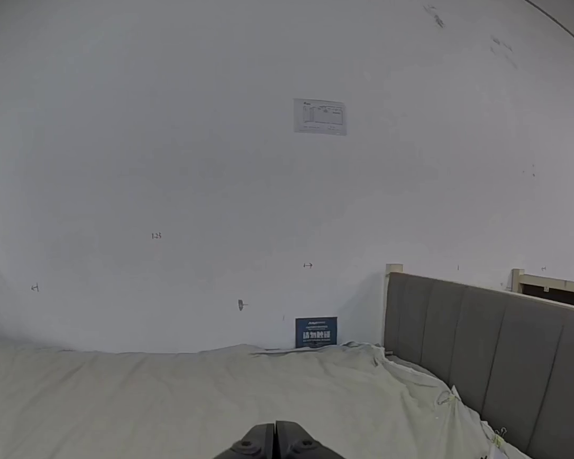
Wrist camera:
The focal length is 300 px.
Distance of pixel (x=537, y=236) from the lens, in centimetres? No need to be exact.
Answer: 137 cm
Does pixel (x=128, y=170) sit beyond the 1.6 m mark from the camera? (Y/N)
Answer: N
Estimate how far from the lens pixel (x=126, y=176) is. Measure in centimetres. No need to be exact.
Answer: 114 cm
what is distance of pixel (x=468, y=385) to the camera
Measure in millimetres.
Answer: 554 mm
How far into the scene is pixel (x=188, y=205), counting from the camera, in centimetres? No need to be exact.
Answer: 117 cm
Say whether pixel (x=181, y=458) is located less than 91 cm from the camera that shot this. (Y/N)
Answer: Y
